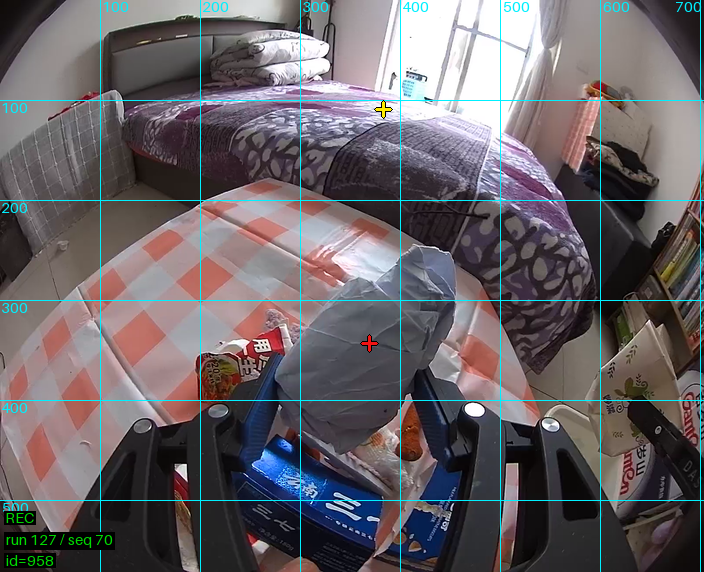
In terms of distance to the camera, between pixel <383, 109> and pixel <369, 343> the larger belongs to pixel <383, 109>.
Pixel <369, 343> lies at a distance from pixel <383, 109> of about forty-one inches.
